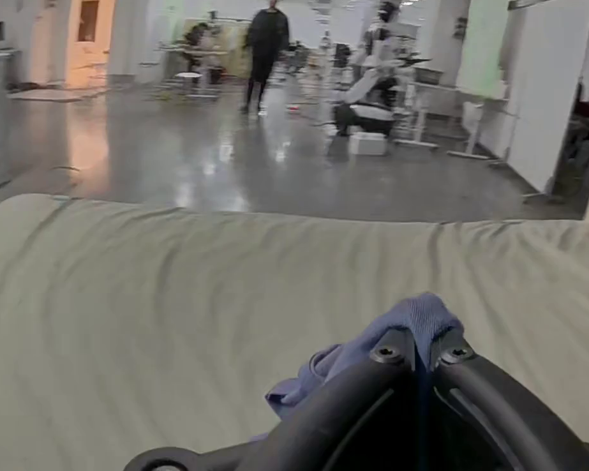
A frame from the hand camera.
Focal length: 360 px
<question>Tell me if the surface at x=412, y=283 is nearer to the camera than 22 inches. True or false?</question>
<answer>False.</answer>
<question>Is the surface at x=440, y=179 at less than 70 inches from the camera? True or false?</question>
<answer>False.</answer>
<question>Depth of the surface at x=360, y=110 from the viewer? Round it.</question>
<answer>145 inches.</answer>
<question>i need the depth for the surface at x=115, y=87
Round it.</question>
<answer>229 inches.</answer>
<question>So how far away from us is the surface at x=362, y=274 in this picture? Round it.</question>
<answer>30 inches.</answer>
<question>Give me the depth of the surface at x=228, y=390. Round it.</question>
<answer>20 inches.</answer>
